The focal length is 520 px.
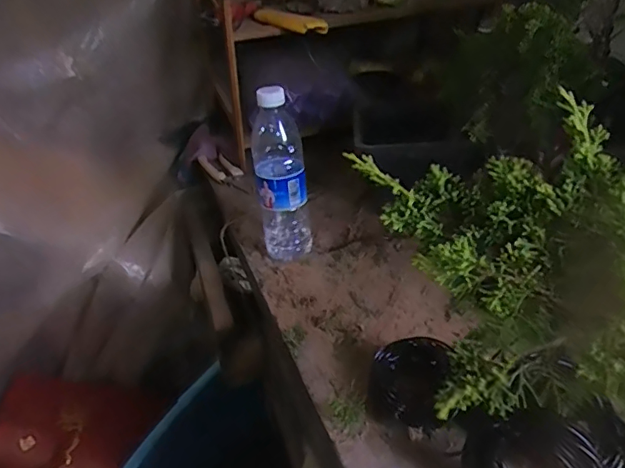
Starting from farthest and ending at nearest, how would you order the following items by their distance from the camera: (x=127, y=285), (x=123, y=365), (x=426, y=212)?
(x=123, y=365) > (x=127, y=285) > (x=426, y=212)

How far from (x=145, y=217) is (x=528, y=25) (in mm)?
626

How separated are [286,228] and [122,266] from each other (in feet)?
0.906

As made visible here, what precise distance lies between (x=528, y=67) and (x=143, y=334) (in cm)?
71.9

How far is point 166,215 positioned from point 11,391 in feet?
1.256

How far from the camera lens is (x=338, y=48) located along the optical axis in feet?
3.608

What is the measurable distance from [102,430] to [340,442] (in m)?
0.683

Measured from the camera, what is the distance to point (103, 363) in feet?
2.972

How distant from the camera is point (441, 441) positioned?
43.6 cm

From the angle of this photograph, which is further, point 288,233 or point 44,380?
point 44,380

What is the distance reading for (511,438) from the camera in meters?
0.364

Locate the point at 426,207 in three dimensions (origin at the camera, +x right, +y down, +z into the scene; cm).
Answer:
(4.8, -1.1, 21.7)

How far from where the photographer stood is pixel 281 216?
67.7cm

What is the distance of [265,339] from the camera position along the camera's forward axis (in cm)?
68.0

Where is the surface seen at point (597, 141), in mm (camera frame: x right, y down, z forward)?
(106, -34, 193)

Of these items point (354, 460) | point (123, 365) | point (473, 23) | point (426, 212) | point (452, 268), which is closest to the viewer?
point (452, 268)

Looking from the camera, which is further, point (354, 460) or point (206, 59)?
point (206, 59)

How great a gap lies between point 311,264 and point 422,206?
0.446 metres

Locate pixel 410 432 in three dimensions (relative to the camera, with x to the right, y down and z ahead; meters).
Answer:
(0.083, 0.168, 0.440)

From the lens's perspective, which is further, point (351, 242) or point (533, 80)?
point (351, 242)

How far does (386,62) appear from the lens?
44.50 inches

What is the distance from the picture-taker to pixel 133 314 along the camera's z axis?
2.834 ft

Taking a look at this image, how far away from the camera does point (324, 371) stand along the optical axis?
1.672 feet
